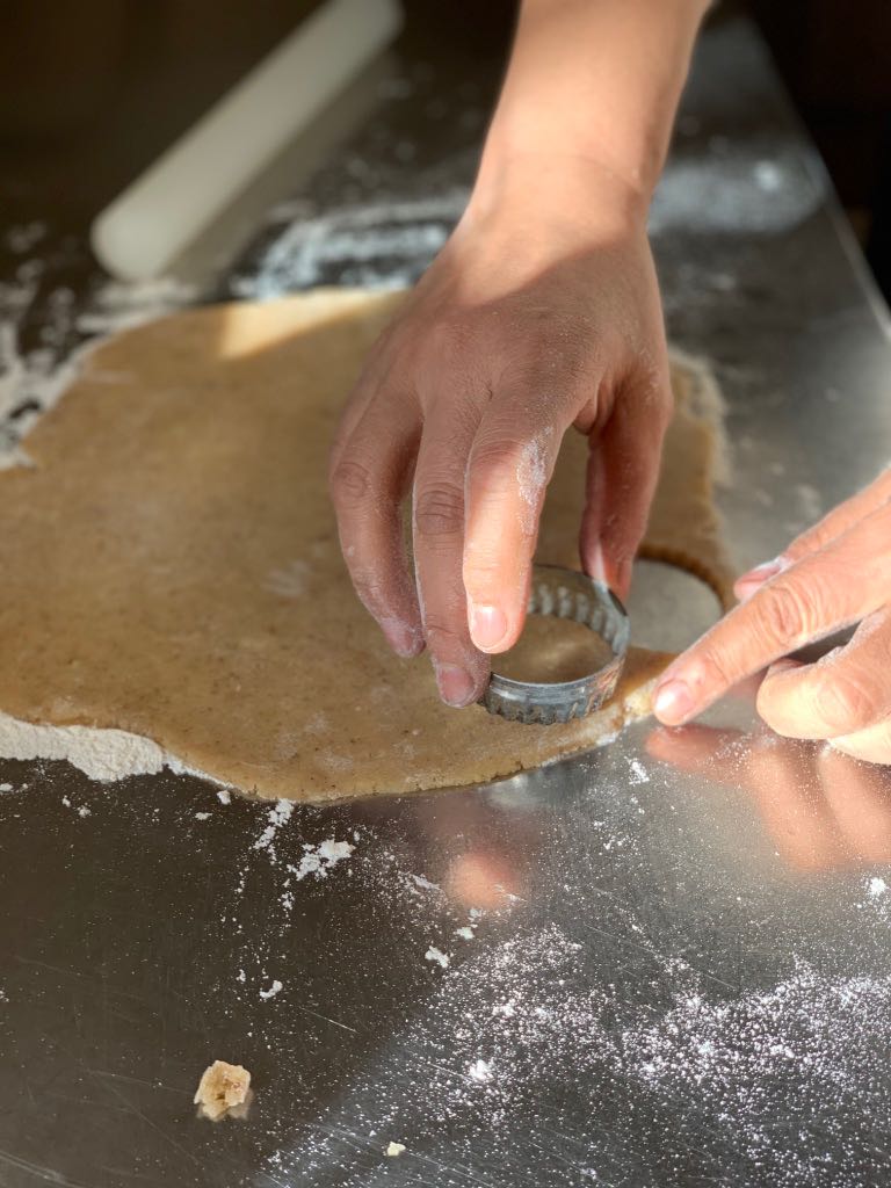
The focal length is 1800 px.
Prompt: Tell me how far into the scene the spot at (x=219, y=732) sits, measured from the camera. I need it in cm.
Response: 60.2 centimeters.

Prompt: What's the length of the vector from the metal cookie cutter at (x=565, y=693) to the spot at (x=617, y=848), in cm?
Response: 5.4 centimeters.

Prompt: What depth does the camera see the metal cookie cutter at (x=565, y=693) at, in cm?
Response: 58.9 centimeters.

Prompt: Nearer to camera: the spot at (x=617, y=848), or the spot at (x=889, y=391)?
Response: The spot at (x=617, y=848).

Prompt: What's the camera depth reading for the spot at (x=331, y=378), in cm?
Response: 75.6 centimeters.

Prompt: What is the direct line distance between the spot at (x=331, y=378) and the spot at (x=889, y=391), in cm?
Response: 23.1 centimeters.

